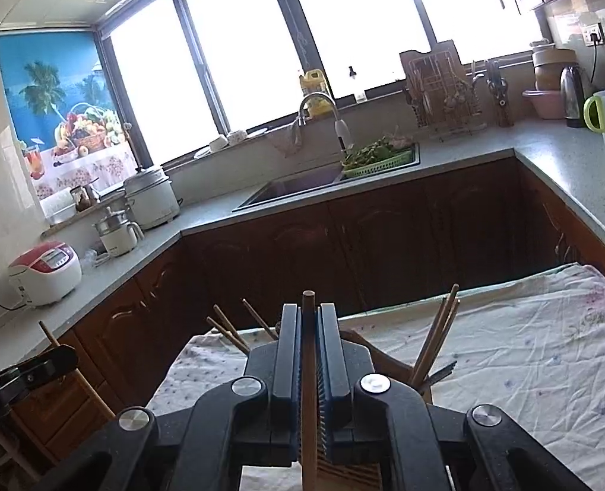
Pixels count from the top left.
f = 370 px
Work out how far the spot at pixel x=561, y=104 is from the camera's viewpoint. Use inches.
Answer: about 43.4 in
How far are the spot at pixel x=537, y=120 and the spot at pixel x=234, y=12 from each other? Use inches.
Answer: about 68.9 in
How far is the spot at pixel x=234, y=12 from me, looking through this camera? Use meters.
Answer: about 1.820 m
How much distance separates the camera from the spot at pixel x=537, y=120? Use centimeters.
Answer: about 128.1 cm
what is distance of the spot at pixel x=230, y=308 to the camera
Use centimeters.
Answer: about 172.8 cm
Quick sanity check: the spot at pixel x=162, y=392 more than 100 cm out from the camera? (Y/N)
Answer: N
